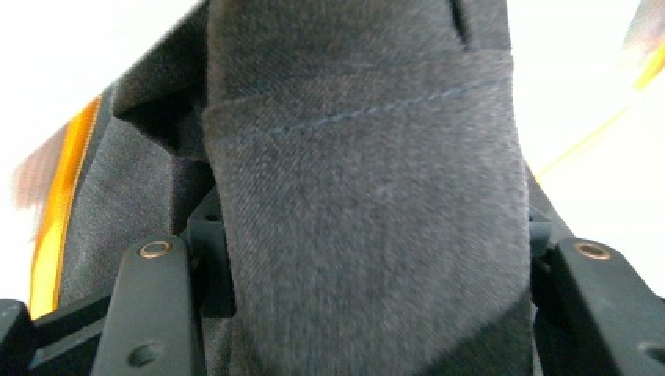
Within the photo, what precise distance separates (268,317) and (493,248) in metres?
0.04

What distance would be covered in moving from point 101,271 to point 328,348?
3.94 inches

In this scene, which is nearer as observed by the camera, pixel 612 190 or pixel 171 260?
pixel 171 260

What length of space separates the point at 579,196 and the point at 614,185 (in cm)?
2.8

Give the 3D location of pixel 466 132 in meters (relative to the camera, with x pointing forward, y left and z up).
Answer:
(0.060, -0.024, 0.010)

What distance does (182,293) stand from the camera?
0.06 meters

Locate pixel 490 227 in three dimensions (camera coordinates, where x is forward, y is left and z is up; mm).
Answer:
(60, -28, -7)

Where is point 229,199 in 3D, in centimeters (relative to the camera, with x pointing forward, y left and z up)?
(6.4, 1.9, -0.2)

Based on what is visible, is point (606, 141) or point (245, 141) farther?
point (606, 141)

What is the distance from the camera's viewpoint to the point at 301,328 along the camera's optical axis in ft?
0.20

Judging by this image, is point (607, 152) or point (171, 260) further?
point (607, 152)

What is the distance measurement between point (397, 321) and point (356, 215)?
2.1 centimetres

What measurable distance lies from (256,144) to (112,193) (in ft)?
0.28

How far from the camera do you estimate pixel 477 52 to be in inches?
2.38

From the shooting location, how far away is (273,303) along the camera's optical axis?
0.06 m

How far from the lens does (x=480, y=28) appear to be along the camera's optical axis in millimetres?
61

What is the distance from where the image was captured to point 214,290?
81 millimetres

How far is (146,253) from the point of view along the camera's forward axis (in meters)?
0.07

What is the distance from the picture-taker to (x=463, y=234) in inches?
2.38

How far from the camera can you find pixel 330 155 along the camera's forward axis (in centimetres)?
6.0

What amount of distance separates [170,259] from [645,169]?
10.72 inches
